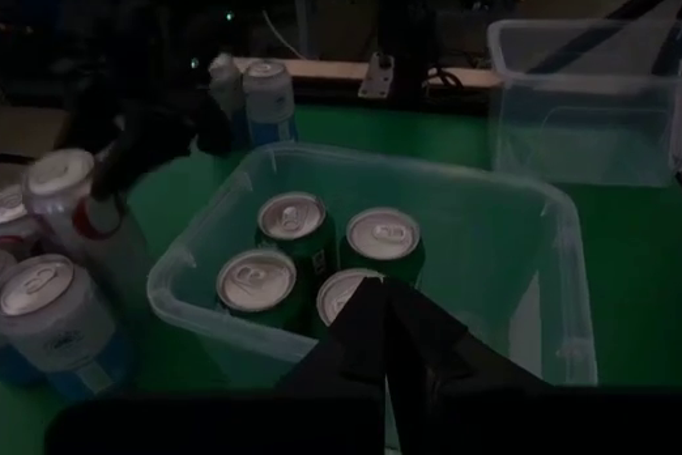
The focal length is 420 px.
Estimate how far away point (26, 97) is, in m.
2.660
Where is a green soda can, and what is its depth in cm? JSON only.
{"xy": [261, 292], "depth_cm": 28.8}
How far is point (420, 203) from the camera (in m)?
0.357
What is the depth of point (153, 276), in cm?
27.1
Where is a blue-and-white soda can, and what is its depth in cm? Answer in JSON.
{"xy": [267, 80], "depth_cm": 54.5}
